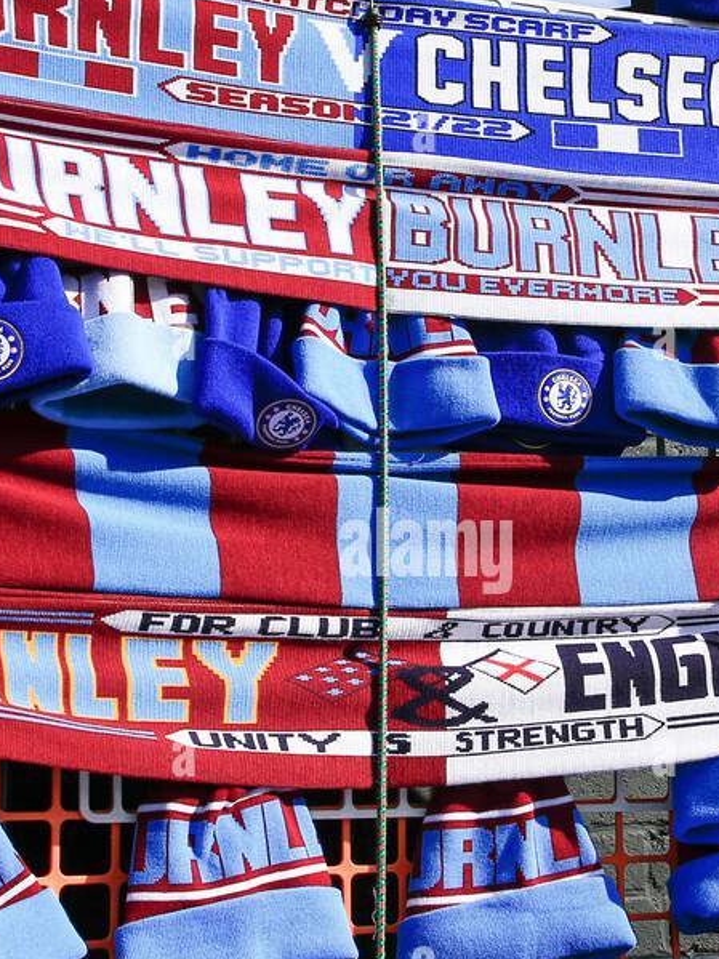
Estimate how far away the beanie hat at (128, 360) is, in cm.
260.0
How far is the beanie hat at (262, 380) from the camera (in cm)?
269.3
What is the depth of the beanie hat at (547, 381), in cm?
293.2
